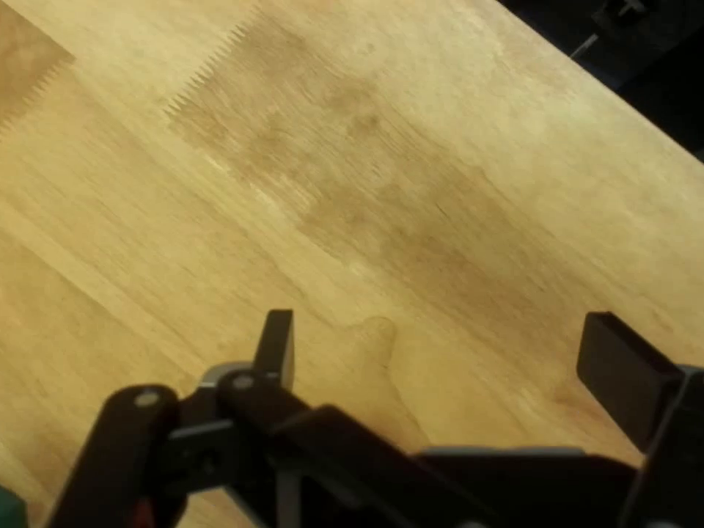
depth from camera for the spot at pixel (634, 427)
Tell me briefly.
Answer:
About 13.5 centimeters from the camera.
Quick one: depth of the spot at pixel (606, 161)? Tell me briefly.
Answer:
Estimated at 25.9 centimeters.
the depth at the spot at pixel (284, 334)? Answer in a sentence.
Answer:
It's about 13.8 centimeters away.
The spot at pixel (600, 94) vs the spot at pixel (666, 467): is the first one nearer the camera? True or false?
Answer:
False
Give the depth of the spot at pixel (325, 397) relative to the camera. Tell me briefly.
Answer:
Roughly 23.2 centimeters from the viewpoint.
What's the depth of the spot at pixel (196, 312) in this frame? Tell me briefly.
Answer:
22.8 centimeters.
